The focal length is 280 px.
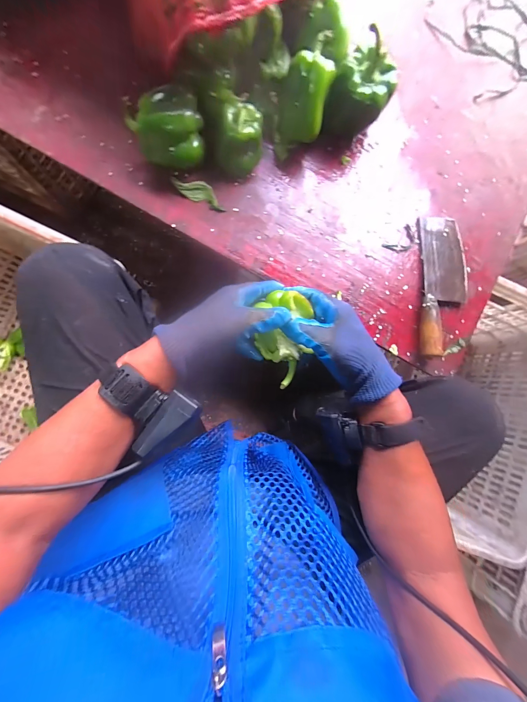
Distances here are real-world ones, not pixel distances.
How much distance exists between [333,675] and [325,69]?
1.962 ft

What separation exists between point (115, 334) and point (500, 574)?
845 mm

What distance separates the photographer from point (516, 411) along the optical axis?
0.660 m

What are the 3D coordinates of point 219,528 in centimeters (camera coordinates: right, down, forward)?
(-3.6, 14.7, 23.4)

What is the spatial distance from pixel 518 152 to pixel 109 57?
0.719 metres

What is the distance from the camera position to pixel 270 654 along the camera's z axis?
16.1 cm

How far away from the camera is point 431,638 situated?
0.800 feet

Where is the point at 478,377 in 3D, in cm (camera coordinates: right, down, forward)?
(59.8, 7.3, 78.4)

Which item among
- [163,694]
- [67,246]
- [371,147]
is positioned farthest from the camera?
[371,147]

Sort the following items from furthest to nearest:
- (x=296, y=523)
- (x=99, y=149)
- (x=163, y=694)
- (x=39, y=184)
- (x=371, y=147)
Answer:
(x=39, y=184)
(x=371, y=147)
(x=99, y=149)
(x=296, y=523)
(x=163, y=694)

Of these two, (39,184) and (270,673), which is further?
(39,184)

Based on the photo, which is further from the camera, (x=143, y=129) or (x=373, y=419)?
(x=143, y=129)

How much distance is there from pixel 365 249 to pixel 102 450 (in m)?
0.466

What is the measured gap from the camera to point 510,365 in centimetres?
72.1

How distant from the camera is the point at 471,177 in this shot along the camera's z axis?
1.645ft

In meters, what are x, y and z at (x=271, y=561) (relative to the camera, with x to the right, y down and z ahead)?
(0.006, 0.154, 0.207)

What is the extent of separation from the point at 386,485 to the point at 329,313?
201mm

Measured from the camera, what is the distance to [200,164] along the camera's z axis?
17.72 inches

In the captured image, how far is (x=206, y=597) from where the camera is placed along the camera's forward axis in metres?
0.200

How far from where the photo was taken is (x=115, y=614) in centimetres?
17.4

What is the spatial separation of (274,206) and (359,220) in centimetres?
14.6

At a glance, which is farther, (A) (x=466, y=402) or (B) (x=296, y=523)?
(A) (x=466, y=402)

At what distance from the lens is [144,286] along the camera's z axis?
775 millimetres
